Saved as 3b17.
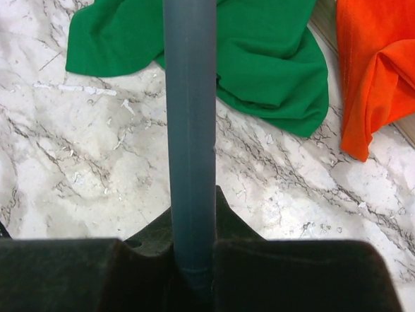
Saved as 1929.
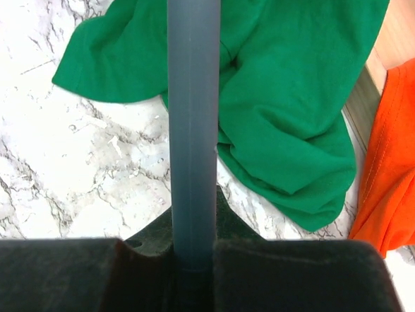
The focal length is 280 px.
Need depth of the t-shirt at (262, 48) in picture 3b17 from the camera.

About 259 mm.

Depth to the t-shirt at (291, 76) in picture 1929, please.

Looks like 242 mm.

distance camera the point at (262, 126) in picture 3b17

Approximately 301 mm.

